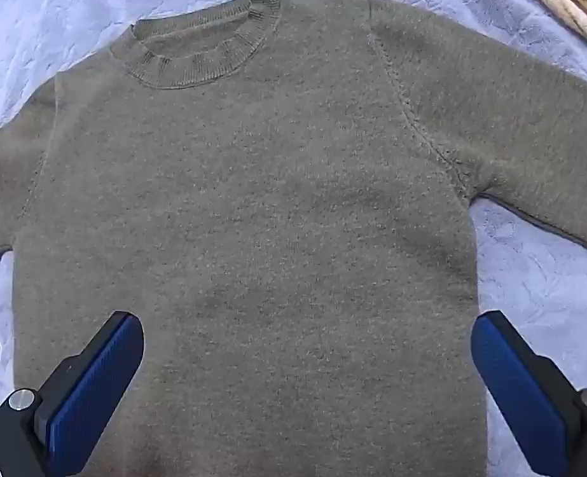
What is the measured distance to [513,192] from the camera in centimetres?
24.5

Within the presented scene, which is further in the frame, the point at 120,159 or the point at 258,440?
the point at 120,159

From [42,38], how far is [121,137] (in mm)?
241

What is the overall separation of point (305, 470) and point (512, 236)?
8.53 inches

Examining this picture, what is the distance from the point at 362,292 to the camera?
0.855ft

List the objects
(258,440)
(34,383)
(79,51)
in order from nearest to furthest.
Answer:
1. (258,440)
2. (34,383)
3. (79,51)

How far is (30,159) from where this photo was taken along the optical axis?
34.3cm

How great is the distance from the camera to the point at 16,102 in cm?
37.6

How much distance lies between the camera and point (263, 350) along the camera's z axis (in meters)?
0.265

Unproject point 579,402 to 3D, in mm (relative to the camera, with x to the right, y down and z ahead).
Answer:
(61, 38, 64)

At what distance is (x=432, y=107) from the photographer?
0.277m

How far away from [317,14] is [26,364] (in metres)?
0.426

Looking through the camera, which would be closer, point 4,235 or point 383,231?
point 383,231

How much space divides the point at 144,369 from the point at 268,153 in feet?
0.639

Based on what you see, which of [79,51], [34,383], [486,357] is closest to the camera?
[486,357]

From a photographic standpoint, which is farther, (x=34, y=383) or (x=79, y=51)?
(x=79, y=51)

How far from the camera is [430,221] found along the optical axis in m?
0.254

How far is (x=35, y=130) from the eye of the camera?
13.95 inches

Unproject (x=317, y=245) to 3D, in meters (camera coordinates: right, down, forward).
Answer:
(0.016, 0.005, 0.276)

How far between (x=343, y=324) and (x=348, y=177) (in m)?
0.104

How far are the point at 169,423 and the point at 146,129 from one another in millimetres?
247

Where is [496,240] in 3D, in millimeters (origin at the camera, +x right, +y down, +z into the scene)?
(142, 3, 251)

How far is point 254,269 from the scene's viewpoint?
0.282 meters
